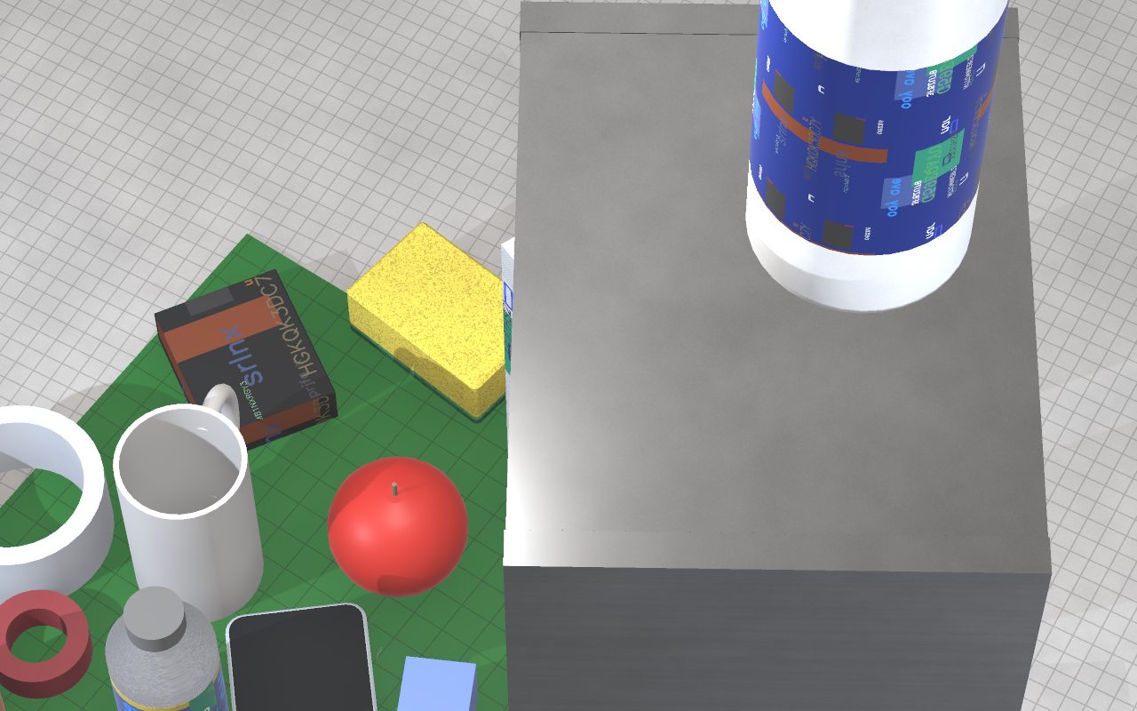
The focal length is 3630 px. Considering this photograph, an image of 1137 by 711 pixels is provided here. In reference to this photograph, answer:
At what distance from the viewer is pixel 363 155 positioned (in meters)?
2.08

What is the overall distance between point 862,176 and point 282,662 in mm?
675

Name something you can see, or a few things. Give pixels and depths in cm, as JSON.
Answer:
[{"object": "bottle", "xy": [164, 656], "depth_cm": 179.4}]

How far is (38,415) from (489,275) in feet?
0.84

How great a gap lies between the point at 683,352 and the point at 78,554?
2.010 ft

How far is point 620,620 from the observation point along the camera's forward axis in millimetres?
1368

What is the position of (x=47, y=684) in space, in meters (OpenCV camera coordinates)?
(-0.270, 0.171, 1.885)

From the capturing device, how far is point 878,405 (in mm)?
1370

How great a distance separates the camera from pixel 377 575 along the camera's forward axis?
6.184ft

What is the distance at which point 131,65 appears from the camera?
2.12 metres

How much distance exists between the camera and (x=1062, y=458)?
77.78 inches

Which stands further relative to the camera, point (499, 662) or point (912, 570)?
point (499, 662)

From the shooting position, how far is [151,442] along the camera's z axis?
6.158 ft

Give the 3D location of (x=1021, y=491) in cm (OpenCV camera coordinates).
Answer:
(16.9, 5.0, 135.0)

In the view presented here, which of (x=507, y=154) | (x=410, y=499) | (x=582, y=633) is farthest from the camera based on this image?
(x=507, y=154)

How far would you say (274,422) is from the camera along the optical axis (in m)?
1.96

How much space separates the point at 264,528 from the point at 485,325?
162 millimetres

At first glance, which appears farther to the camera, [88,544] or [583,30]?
[88,544]
